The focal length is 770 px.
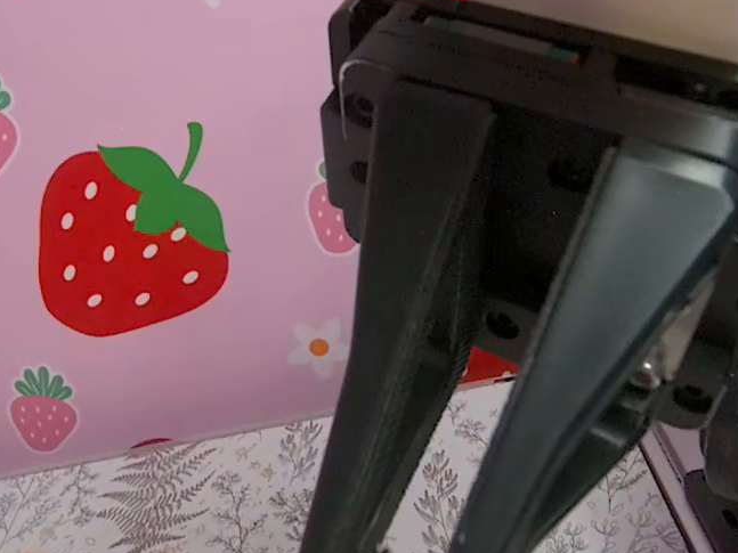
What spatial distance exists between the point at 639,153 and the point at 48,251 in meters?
0.647

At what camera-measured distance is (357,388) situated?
116mm

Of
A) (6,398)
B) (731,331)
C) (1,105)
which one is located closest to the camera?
(731,331)

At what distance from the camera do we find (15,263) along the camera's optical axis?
0.684 m

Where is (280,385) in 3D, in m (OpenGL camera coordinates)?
(-0.085, -0.095, -0.734)

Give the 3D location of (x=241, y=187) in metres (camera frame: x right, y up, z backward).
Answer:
(-0.111, 0.072, -0.651)

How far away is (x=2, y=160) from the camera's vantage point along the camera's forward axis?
0.643m

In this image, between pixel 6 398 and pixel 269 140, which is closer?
pixel 269 140

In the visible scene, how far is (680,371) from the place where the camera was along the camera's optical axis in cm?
15.2

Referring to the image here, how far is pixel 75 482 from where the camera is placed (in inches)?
26.75

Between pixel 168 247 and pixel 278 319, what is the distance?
11.6 cm

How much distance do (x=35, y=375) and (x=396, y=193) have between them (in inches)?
27.34

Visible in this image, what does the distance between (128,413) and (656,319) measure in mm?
704

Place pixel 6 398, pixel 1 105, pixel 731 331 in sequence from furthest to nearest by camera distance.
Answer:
1. pixel 6 398
2. pixel 1 105
3. pixel 731 331

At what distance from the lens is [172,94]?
0.617 meters

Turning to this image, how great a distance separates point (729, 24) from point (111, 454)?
2.454ft

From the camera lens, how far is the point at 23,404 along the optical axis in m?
0.747

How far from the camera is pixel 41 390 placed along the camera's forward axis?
74.0 centimetres

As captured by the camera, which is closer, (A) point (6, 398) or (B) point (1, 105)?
(B) point (1, 105)

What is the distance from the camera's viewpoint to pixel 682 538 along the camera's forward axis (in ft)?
1.604

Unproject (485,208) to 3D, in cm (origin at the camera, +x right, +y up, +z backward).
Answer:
(2.1, 1.2, -14.1)

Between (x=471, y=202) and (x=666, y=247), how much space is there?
32 millimetres
